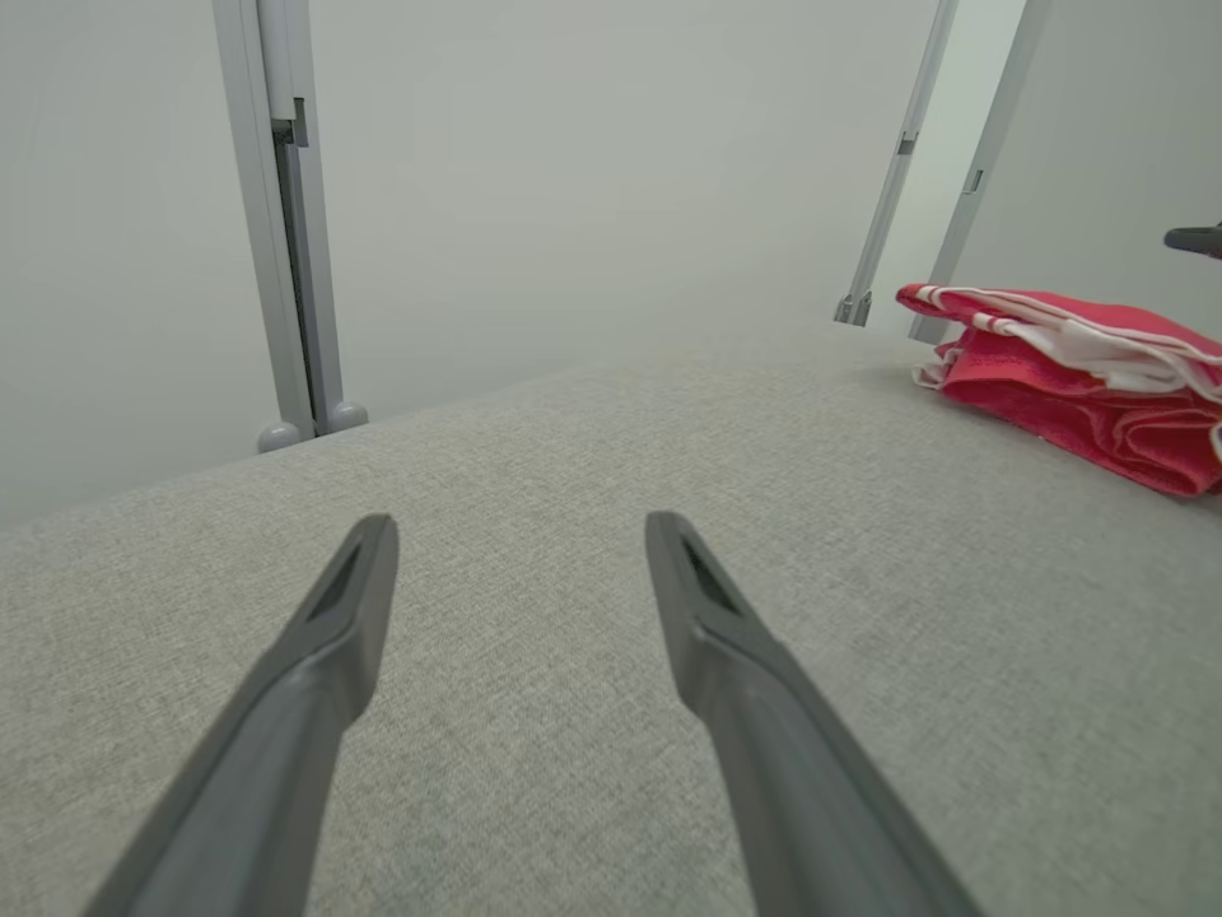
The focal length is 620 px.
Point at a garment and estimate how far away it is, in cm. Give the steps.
Position in the image: (1110, 380)
Edge pixels: (1090, 459), (1154, 313)
Span in the image = √((1154 - 1090)² + (459 - 313)²) = 159 px
True span ≈ 7.9 cm
Depth = focal length × true span / span in the image = 620 × 7.9 / 159 = 30.8 cm
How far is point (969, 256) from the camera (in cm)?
101.0
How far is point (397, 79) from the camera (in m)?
0.514
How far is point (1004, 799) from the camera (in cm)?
15.1
